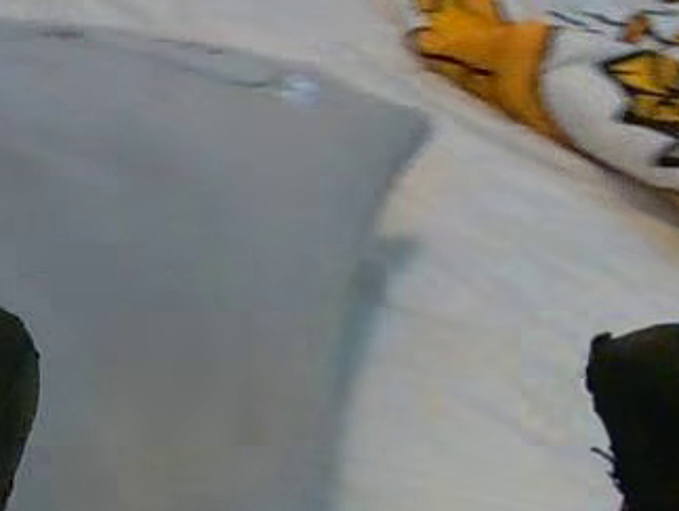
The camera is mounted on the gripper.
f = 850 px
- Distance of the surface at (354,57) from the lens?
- It's 576 millimeters away.
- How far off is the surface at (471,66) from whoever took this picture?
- 550 millimeters or so.
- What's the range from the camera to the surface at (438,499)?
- Somewhere near 310 millimeters.
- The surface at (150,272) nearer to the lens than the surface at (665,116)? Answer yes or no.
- yes
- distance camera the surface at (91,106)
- Maybe 233 millimeters.
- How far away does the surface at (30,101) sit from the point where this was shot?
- 227 millimeters.
